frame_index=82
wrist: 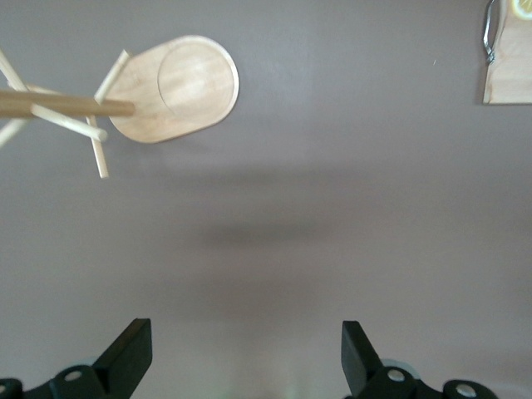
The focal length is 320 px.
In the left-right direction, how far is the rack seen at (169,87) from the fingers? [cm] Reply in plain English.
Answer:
It's 14.5 centimeters left.
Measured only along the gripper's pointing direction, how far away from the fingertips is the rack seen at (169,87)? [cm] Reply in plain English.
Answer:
About 36.0 centimeters.
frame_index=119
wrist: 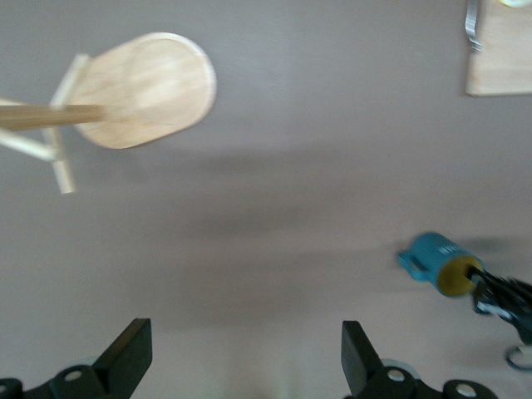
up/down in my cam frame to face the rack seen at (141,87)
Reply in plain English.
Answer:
Shift up, then it points at the rack seen at (141,87).
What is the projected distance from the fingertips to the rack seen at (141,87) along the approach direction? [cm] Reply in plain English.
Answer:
The rack seen at (141,87) is 32.4 centimeters ahead.
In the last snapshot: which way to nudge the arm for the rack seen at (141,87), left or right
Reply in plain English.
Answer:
That's left.
